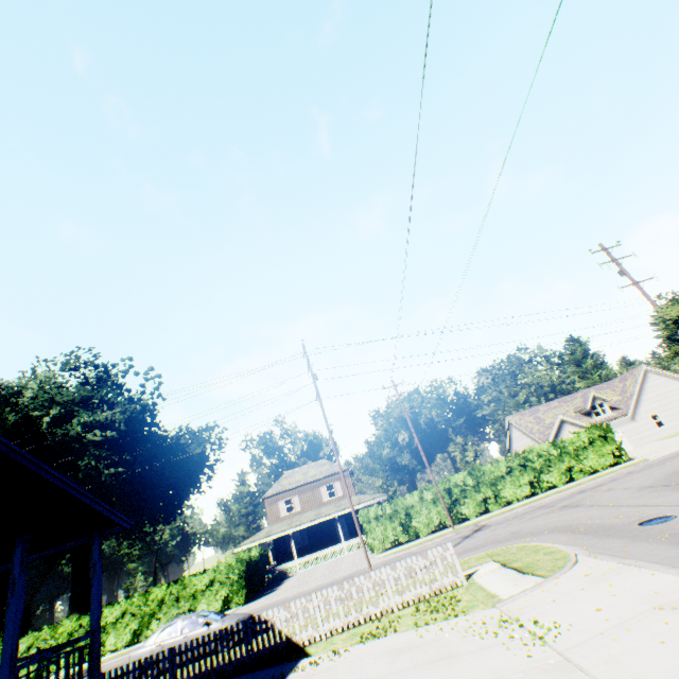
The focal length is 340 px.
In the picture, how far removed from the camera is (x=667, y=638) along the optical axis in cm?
529

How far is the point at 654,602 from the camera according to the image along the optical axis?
251 inches

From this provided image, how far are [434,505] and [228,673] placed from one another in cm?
1939

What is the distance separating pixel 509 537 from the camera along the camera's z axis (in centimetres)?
1603

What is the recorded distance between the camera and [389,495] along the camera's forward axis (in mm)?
63469

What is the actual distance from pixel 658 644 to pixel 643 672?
719 mm

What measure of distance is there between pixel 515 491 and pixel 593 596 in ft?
72.3

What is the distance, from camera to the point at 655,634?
215 inches

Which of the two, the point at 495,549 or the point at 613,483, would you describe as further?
the point at 613,483

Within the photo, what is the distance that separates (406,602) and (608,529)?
7.52 meters

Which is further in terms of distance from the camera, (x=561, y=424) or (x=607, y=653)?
(x=561, y=424)

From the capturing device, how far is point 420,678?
6289mm

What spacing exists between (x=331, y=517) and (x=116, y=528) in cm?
2827

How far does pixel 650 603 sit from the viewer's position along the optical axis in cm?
638

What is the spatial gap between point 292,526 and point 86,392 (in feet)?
114

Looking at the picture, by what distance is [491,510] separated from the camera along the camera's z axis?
2622cm

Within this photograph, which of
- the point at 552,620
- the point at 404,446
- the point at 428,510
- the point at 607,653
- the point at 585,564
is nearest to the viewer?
the point at 607,653

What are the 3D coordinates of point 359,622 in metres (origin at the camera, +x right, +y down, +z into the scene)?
(0.66, 9.45, 11.34)

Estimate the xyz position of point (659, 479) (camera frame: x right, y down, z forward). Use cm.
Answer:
(1605, 700, 1703)

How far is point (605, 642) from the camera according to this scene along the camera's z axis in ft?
19.0

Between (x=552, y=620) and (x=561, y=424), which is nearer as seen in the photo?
(x=552, y=620)

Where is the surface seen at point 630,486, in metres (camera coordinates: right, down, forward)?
(15.19, 7.66, 17.70)

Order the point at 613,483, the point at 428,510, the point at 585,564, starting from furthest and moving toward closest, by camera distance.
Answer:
the point at 428,510
the point at 613,483
the point at 585,564
